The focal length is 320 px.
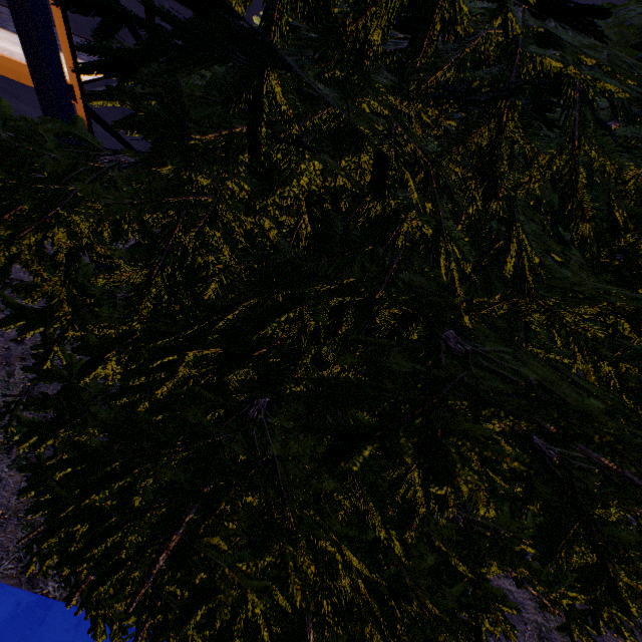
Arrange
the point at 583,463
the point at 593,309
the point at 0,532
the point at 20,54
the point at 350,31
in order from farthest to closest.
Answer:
the point at 20,54
the point at 0,532
the point at 583,463
the point at 593,309
the point at 350,31

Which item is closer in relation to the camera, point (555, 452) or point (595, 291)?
point (595, 291)

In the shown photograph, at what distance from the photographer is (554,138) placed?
0.95 meters

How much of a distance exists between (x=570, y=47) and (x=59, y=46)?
7.10 m

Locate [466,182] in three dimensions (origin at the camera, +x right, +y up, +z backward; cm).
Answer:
(48, 46, -105)

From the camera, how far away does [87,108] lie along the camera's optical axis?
180 inches

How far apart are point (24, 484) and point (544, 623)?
19.5 feet

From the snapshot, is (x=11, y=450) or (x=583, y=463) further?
(x=11, y=450)

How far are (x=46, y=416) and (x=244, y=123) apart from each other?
4146mm

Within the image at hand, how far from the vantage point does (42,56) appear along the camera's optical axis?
2527mm

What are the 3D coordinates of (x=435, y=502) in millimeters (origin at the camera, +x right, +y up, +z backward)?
(512, -806, -1430)

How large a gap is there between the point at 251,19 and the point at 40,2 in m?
3.56

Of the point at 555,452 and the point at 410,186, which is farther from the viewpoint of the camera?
the point at 555,452

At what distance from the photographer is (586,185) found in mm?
893

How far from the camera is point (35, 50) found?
2506 mm

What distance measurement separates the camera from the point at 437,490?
1.45 metres

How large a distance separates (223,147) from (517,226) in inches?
48.3

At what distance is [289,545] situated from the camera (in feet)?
2.79

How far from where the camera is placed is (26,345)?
13.6 ft

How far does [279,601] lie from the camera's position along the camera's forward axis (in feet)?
4.30

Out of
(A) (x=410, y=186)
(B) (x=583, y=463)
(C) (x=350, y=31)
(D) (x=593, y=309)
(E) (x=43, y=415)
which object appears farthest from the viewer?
(E) (x=43, y=415)

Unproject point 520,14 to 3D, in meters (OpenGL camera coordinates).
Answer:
(0.80, 1.23, -1.29)

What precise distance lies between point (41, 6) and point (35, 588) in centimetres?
475
